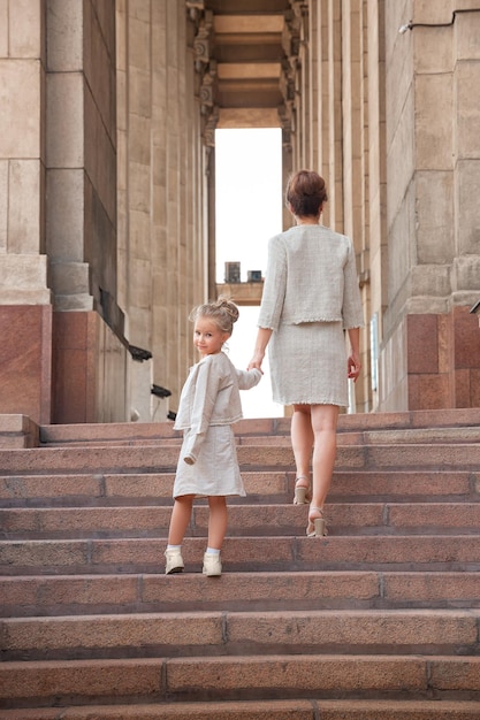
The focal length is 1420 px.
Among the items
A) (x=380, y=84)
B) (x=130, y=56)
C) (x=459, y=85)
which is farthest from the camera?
(x=130, y=56)

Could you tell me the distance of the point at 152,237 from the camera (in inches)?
1185

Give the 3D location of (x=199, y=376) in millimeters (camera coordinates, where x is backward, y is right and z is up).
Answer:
(-7273, -207, -86)

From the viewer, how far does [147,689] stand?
6.34 m

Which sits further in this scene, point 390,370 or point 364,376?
point 364,376

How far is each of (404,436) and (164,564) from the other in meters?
2.71

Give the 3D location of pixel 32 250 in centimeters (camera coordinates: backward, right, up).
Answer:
(-1284, -188, 100)

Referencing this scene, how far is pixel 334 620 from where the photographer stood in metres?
6.66

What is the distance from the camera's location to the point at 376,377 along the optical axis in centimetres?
1902

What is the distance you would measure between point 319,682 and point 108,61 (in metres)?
10.6

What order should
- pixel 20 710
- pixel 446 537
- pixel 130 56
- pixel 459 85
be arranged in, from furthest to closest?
pixel 130 56 → pixel 459 85 → pixel 446 537 → pixel 20 710

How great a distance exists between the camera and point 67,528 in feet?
26.1

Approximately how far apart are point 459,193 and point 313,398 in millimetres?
5766

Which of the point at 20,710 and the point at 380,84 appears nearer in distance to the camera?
the point at 20,710

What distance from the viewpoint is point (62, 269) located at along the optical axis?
13234 millimetres

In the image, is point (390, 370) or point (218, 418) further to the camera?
point (390, 370)

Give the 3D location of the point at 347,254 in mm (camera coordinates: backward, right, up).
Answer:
(-8055, 609, 600)

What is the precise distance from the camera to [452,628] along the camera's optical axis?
21.7 feet

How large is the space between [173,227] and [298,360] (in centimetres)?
2621

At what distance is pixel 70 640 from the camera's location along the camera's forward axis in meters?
6.69

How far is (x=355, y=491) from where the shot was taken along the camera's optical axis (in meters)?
8.27

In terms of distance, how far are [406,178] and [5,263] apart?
409 cm

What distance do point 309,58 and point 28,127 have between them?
98.5 ft
